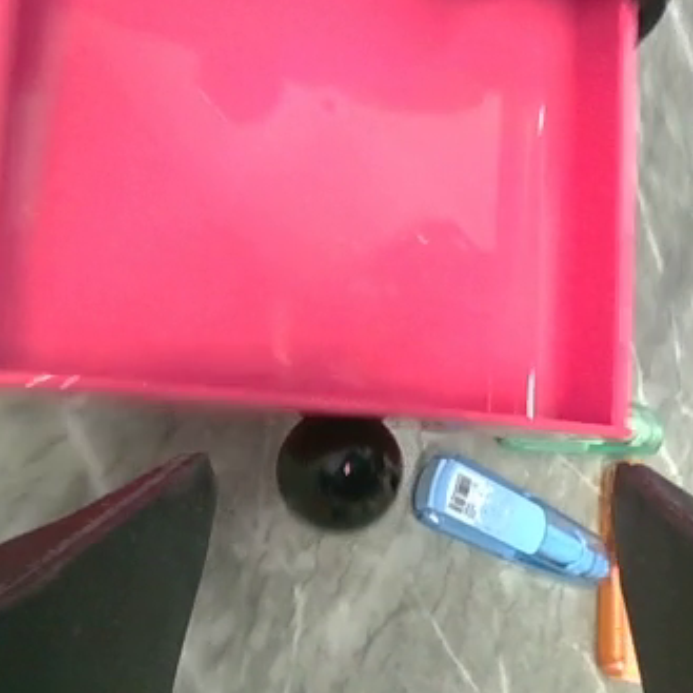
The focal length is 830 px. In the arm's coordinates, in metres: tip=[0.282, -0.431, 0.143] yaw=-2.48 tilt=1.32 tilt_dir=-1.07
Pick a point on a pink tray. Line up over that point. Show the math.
Pink tray: at (300, 121)
Spot straight below the gripper: (208, 568)
Error right in the picture ≈ -0.011 m (measured parallel to the ground, though from here the point appears right of the landing spot)
Error up in the picture ≈ 0.108 m
Picture right, in the arm's axes = (cos(yaw), sin(yaw)) = (cos(-2.48), sin(-2.48)) = (-0.789, -0.614)
Picture up, in the arm's axes = (-sin(yaw), cos(yaw)) = (0.614, -0.789)
Move = error right * picture right + error up * picture up = -0.011 * (-0.789, -0.614) + 0.108 * (0.614, -0.789) = (0.075, -0.078) m
New position = tip + move = (0.282, -0.431) + (0.075, -0.078) = (0.357, -0.509) m
Distance to move = sqrt(0.075^2 + (-0.078)^2) = 0.108 m
Lined up before the move (within 0.02 m)? 0.108 >= 0.02, so no
